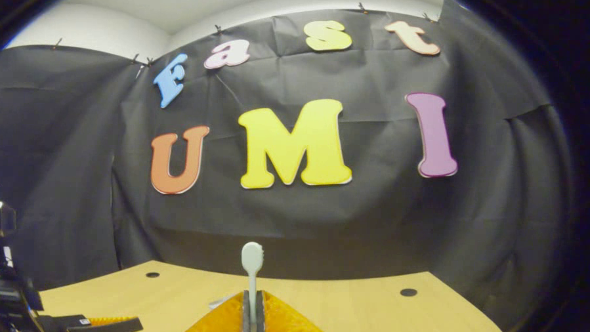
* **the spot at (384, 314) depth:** 33cm
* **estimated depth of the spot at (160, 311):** 31cm
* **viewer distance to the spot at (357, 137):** 63cm
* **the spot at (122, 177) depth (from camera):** 77cm
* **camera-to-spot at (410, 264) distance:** 53cm
